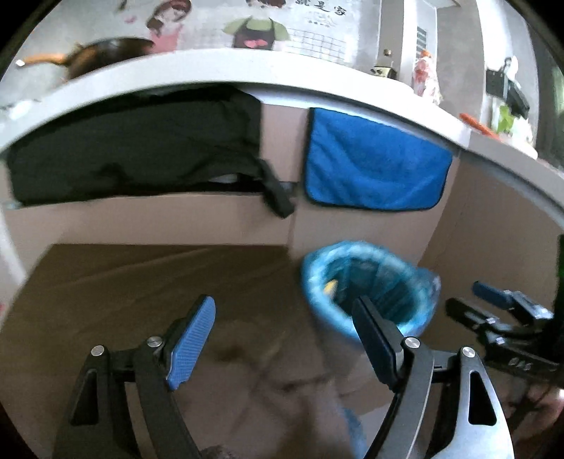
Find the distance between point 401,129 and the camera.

34.6 centimeters or so.

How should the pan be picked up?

Grip it firmly by its handle and keep it level as you lift it off the counter.

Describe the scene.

A gripper with black jaws is over a dark brown surface, near a round plastic tub. Behind it, a dark cloth and a second cloth hang below a curved white counter. A pan sits on the counter, and the wall behind has cartoon figures on it.

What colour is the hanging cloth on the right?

Blue with a dark edge.

